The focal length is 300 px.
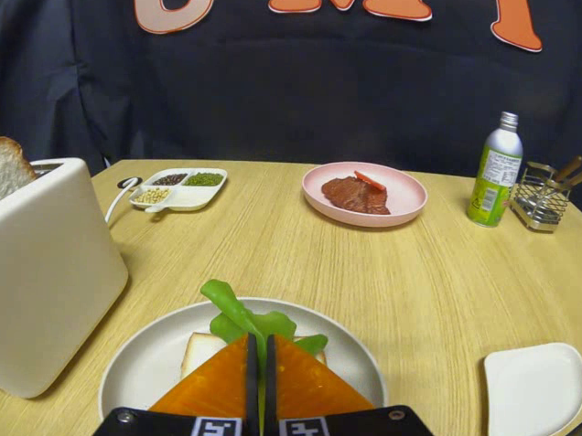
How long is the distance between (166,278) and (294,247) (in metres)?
0.167

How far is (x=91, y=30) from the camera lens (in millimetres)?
617

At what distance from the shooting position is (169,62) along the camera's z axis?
688 mm

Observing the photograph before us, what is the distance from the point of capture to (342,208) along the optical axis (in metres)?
0.448

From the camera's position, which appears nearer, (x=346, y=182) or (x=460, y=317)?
(x=460, y=317)

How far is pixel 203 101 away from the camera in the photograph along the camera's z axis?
2.426 feet

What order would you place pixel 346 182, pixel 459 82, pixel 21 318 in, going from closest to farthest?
pixel 21 318 < pixel 346 182 < pixel 459 82

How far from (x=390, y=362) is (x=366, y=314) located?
0.215 ft

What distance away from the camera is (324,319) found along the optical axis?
0.763 ft

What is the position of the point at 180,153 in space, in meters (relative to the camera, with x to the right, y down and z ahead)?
(-0.336, -0.231, 0.861)

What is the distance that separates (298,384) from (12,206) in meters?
0.209

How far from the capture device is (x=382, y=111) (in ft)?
2.132

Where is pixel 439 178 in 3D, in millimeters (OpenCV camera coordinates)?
(344, -102, 629)

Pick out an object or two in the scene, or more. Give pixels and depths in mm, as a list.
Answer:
- light wooden table [447,279]: 324 mm

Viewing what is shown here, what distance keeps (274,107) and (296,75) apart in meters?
0.110

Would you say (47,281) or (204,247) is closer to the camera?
(47,281)

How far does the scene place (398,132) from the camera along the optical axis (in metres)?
0.669

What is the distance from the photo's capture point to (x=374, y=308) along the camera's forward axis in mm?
286
